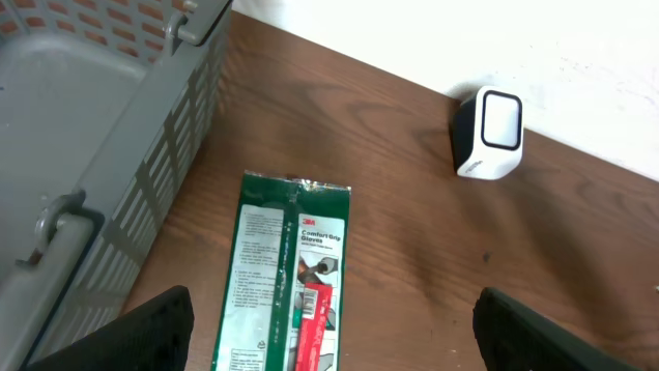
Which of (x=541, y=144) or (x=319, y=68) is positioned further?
(x=541, y=144)

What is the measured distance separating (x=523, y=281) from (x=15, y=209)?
641 mm

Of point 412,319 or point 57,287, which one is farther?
point 412,319

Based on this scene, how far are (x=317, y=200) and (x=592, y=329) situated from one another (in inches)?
18.15

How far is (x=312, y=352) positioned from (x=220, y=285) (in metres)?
0.126

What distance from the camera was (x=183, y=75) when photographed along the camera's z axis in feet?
0.770

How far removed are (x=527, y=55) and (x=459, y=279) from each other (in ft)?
1.110

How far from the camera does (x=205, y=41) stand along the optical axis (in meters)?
0.249

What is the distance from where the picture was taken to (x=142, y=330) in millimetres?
73

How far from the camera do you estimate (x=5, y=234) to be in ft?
1.094

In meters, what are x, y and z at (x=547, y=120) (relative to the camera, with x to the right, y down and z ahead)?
(0.388, -0.115, 0.592)

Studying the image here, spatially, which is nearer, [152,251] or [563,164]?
[152,251]

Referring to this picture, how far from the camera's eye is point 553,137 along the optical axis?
627 mm

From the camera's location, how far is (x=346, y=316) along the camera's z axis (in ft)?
1.325

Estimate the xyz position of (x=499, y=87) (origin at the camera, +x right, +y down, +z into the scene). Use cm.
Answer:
(28.1, -16.1, 55.0)

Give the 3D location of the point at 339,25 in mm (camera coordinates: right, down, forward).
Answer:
(15, -243, 508)

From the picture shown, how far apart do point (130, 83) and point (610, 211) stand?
80.7 centimetres

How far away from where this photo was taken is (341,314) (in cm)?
40.0

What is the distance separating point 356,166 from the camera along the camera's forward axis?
1.585ft

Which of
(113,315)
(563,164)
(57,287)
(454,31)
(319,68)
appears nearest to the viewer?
(57,287)

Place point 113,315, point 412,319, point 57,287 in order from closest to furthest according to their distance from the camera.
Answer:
point 57,287 → point 113,315 → point 412,319

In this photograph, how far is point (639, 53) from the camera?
0.448 m

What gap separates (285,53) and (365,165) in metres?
0.213
